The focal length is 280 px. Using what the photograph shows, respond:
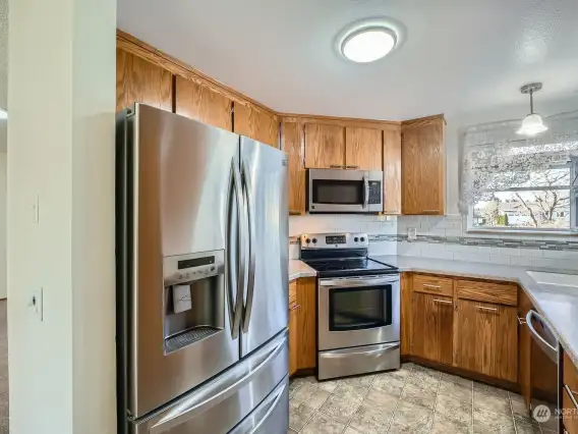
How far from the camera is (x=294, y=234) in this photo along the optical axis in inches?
109

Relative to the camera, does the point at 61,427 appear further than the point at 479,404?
No

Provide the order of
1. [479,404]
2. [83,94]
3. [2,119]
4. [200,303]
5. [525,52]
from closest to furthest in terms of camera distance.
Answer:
[83,94] < [200,303] < [525,52] < [479,404] < [2,119]

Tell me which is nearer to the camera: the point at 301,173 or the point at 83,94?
the point at 83,94

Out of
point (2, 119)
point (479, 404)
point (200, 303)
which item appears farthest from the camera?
point (2, 119)

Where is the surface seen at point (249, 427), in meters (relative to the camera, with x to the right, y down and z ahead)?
(-0.18, 0.99, 1.33)

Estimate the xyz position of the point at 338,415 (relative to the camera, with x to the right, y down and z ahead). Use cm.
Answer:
(33, 132, 187)

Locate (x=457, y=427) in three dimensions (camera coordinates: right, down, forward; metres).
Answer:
(1.05, 1.31, 1.73)

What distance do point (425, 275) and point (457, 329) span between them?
18.4 inches

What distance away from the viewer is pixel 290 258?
274 centimetres

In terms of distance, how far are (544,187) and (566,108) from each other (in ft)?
2.10

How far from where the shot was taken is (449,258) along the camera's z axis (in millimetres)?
2758

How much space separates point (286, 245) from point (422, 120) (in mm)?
1946

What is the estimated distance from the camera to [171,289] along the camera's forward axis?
1070mm

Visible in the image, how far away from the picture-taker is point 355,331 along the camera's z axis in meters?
2.28

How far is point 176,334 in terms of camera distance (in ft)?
3.69

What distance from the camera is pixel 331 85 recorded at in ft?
6.44

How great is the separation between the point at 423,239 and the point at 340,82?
1857mm

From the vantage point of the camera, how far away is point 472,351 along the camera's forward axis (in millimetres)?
2173

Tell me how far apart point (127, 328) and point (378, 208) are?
7.36 ft

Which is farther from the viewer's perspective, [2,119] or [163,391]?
[2,119]

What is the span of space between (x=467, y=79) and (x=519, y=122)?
98cm

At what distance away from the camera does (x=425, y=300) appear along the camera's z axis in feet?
7.75
